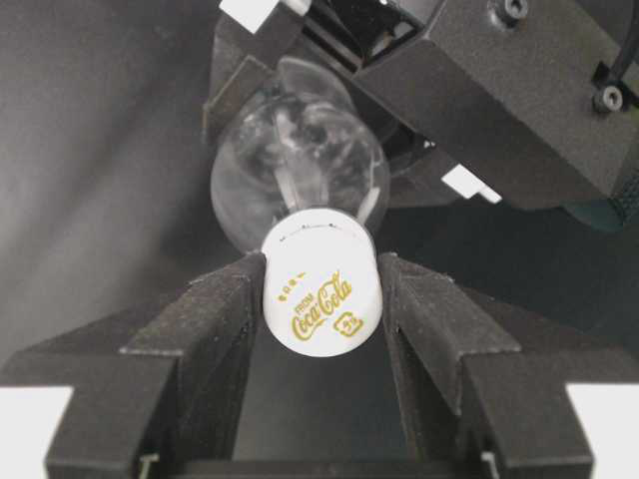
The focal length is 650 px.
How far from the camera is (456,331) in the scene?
9.8 centimetres

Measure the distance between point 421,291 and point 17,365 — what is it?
68 millimetres

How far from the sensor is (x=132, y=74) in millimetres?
320

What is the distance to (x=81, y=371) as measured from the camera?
8.3 centimetres

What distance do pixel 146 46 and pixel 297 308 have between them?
21.0cm

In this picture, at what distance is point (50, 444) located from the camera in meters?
0.079

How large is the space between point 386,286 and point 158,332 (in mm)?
64

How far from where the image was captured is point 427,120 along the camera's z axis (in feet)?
0.563

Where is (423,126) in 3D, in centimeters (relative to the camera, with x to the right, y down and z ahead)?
(2.9, -3.3, 17.5)

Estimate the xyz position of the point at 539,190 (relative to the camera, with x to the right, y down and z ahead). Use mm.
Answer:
(61, -16, 176)

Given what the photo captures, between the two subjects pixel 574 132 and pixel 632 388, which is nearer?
pixel 632 388

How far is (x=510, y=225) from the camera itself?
380 millimetres

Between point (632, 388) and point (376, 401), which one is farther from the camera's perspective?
point (376, 401)

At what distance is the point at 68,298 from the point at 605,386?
0.343m

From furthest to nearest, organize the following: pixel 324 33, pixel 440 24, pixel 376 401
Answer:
1. pixel 376 401
2. pixel 324 33
3. pixel 440 24

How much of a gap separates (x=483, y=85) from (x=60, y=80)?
23.9cm

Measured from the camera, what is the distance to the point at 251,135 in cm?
22.1

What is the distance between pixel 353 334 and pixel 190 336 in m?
0.070

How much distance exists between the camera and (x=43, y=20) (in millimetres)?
305

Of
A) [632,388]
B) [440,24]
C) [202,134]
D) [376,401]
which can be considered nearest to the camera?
[632,388]

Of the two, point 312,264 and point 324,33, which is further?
point 324,33

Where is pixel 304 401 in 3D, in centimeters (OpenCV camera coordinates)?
(-0.7, 10.0, 42.4)

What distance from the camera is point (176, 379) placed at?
9.0cm
